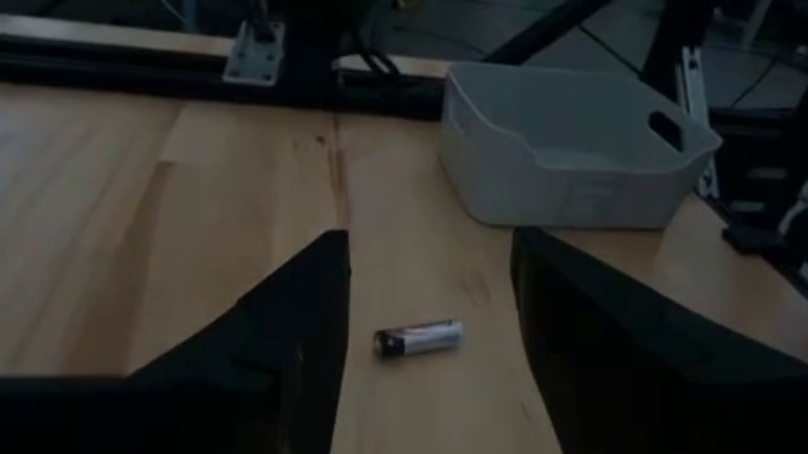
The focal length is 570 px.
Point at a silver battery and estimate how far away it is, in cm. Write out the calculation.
Pixel: (418, 340)
Endpoints: (373, 346), (462, 332)
Apparent span = √((462 − 373)² + (346 − 332)²) = 90 px
Physical span ≈ 5.1 cm
Depth = focal length × physical span / apparent span = 570 × 5.1 / 90 = 32.3 cm
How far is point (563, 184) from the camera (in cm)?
42.1
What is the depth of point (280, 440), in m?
0.06
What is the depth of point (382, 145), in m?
0.52
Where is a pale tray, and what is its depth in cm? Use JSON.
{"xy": [573, 147], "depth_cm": 54.9}
